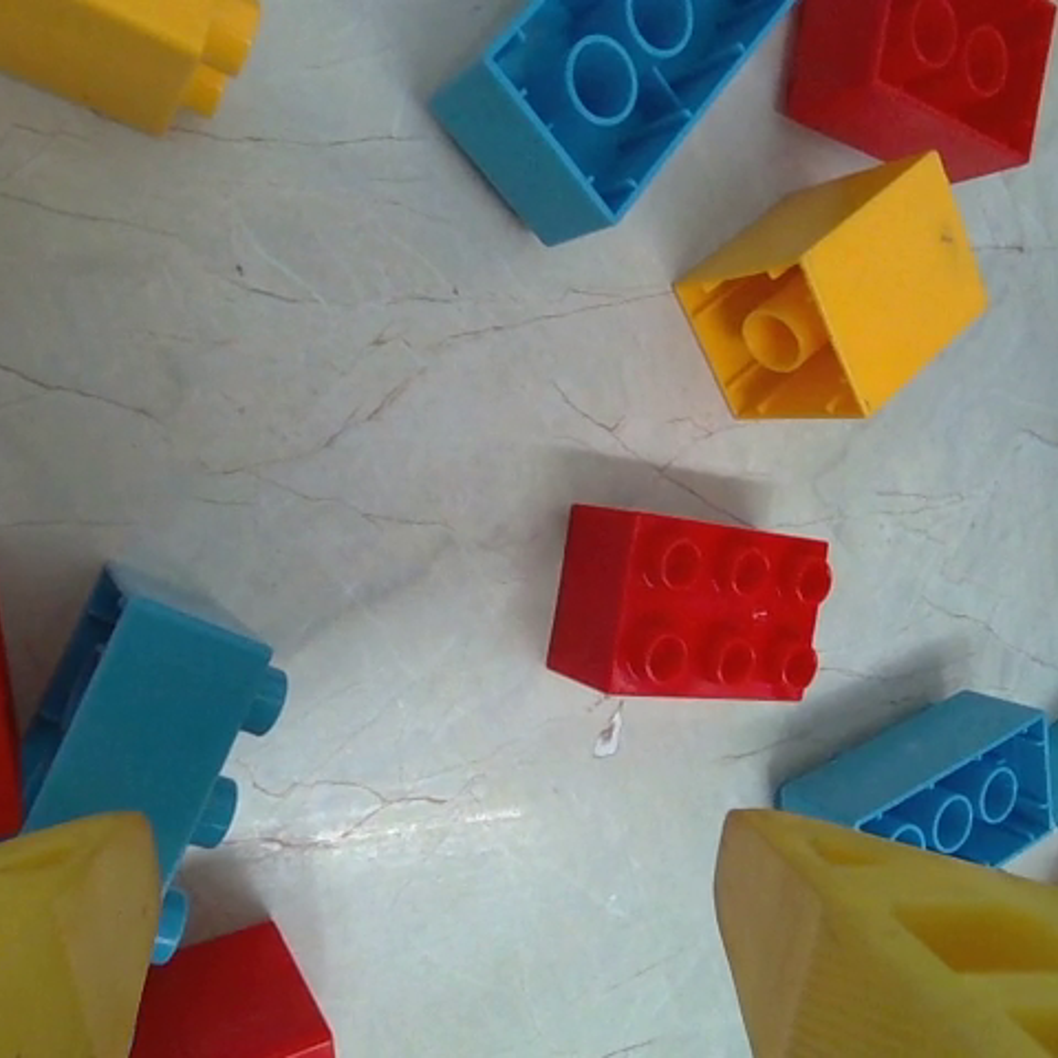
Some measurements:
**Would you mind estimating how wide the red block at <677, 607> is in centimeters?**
About 3.1 cm, judging by the image.

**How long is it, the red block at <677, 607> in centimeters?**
It's about 5.0 cm long.

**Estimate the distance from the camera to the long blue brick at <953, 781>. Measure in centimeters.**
19.2 cm or so.

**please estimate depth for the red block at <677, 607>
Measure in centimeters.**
Around 15.1 cm.

